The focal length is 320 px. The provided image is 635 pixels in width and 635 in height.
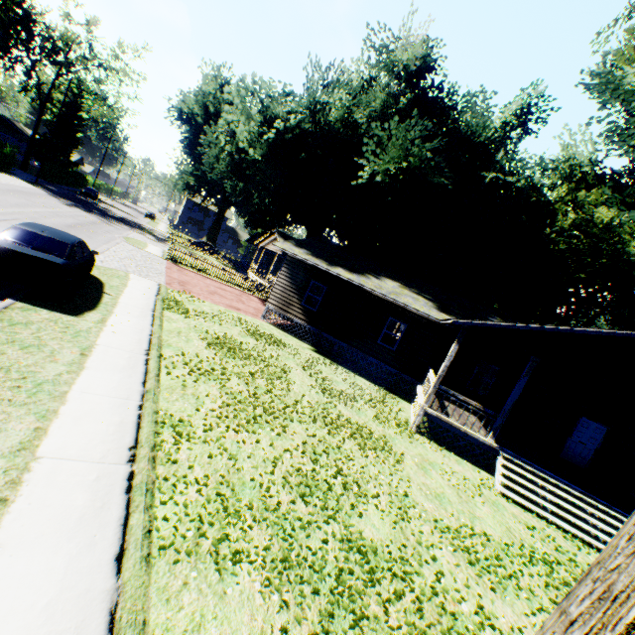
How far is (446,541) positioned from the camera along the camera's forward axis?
21.4 feet

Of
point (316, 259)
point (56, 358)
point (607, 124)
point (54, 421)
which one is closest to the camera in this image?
point (54, 421)

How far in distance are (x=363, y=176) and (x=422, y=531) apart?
19.8 m

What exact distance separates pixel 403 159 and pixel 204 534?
18326mm

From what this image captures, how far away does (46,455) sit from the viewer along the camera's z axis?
13.8 feet

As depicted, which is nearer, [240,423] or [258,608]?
[258,608]

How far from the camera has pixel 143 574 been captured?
3.40m

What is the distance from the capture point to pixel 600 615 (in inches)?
48.0

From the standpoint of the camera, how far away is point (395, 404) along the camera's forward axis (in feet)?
48.9

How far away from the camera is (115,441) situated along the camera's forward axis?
4973 mm

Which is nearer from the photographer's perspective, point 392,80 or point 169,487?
point 169,487

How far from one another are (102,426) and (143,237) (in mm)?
32188

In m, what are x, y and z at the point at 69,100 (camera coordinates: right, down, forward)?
(-45.00, -39.41, 57.72)

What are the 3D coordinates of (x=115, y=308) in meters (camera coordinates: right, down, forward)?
(-6.57, -0.31, 10.33)

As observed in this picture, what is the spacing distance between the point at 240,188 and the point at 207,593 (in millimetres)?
26086

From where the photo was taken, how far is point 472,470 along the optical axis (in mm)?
11078

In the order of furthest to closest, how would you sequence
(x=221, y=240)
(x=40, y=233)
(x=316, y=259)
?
(x=221, y=240), (x=316, y=259), (x=40, y=233)

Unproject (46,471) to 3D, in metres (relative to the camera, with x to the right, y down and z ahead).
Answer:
(-3.41, 1.94, 3.99)

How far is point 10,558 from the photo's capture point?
9.89 feet

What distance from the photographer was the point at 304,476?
21.0 ft

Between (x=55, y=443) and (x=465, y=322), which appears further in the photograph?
(x=465, y=322)

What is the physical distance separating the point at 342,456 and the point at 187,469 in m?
4.00

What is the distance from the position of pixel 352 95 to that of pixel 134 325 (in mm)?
20770
